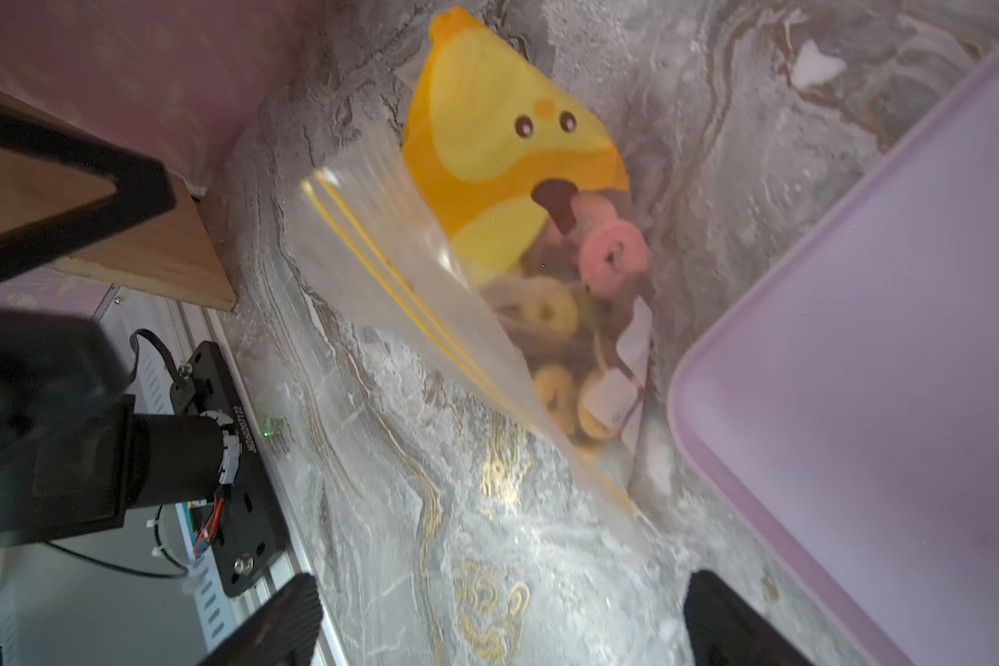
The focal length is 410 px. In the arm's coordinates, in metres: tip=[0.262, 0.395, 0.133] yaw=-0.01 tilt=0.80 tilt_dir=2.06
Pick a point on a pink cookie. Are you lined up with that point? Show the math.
Pink cookie: at (612, 256)
Where the gripper would land if it went straight down: (610, 526)
Error right in the picture ~ 0.017 m
Error up in the picture ~ 0.105 m
Picture right, in the arm's axes = (cos(yaw), sin(yaw)) = (cos(-0.01), sin(-0.01)) = (1.000, -0.010)
Picture up, in the arm's axes = (-sin(yaw), cos(yaw)) = (0.010, 1.000)
Move = error right * picture right + error up * picture up = 0.017 * (1.000, -0.010) + 0.105 * (0.010, 1.000) = (0.018, 0.105) m
Target = tip + move = (0.262, 0.395) + (0.018, 0.105) = (0.280, 0.500) m
Length of the move = sqrt(0.018**2 + 0.105**2) = 0.107 m
Lined up (within 0.02 m)? 0.107 >= 0.02, so no
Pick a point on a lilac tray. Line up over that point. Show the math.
Lilac tray: at (878, 400)
Where the gripper would land if it went straight down: (610, 526)
Error right in the picture ~ 0.105 m
Error up in the picture ~ 0.051 m
Picture right, in the arm's axes = (cos(yaw), sin(yaw)) = (cos(-0.01), sin(-0.01)) = (1.000, -0.010)
Picture up, in the arm's axes = (-sin(yaw), cos(yaw)) = (0.010, 1.000)
Move = error right * picture right + error up * picture up = 0.105 * (1.000, -0.010) + 0.051 * (0.010, 1.000) = (0.106, 0.050) m
Target = tip + move = (0.262, 0.395) + (0.106, 0.050) = (0.368, 0.445) m
Length of the move = sqrt(0.106**2 + 0.050**2) = 0.117 m
Already lined up (within 0.02 m)? 0.117 >= 0.02, so no
